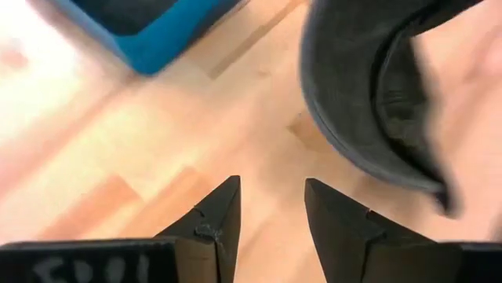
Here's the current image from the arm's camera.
(1) To grab the blue bin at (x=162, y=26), do I steer left or right?
Solution: left
(2) Quick one: depth of the blue bin? Measure in metres.
Solution: 0.217
(3) Give the up/down error between the gripper's forward axis and the blue bin, measured in the wrist camera view. Measure in metres.
Solution: up: 0.076
